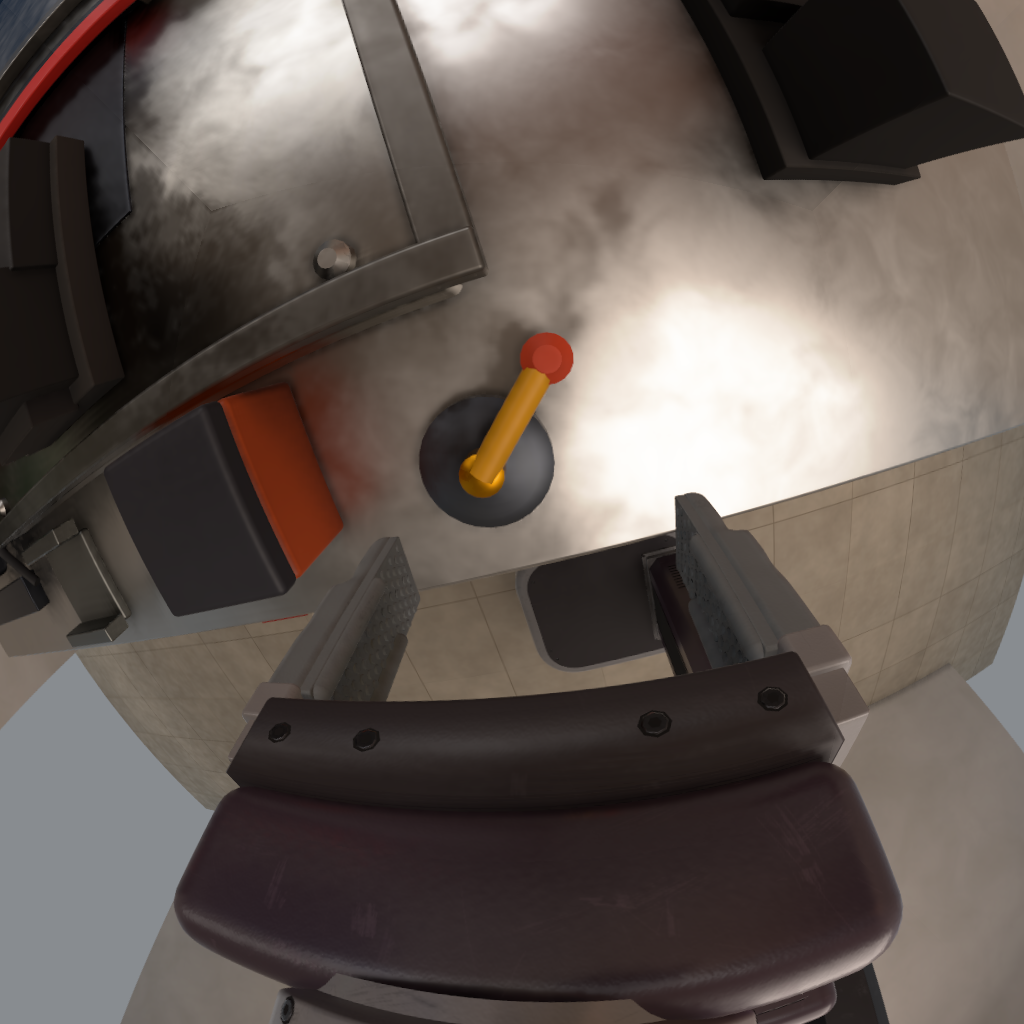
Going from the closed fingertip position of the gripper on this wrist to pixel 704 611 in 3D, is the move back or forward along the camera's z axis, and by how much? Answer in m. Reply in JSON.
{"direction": "back", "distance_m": 0.035}

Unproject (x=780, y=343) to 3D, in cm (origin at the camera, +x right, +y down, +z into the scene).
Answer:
(18.7, -11.7, 25.6)

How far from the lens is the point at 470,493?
0.890ft

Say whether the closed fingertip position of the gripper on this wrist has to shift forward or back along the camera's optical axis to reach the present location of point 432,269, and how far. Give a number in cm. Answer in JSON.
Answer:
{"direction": "forward", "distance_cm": 3.9}

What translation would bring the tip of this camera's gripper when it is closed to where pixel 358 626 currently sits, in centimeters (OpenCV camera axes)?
(-5.0, 1.6, -4.3)

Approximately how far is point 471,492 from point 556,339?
104mm

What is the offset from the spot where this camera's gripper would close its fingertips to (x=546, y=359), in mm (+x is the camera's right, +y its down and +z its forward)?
(9, -96, 79)

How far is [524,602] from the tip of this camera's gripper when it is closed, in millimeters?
944

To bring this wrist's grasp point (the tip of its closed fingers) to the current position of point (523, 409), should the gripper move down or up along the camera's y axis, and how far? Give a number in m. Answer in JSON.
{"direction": "up", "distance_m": 0.071}

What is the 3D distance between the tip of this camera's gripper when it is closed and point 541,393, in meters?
0.120

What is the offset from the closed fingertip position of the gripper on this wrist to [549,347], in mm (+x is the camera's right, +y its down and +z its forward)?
(11, -102, 76)

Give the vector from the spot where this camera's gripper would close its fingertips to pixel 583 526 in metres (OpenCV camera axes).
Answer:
(0.042, -0.003, 0.163)

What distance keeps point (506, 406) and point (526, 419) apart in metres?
0.013

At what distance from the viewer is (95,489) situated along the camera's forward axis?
32.8cm

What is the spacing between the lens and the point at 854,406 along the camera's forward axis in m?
0.267

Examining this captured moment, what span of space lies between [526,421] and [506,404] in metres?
0.015

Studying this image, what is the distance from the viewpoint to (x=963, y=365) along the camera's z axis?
0.238 metres

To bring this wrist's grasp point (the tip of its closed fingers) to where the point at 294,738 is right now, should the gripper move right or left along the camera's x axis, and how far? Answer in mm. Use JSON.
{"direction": "left", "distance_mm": 46}

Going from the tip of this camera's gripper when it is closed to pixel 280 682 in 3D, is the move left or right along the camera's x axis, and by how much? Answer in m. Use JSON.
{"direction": "left", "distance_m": 0.063}

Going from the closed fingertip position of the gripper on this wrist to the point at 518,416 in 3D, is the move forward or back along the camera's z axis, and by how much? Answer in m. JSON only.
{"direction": "forward", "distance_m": 0.092}
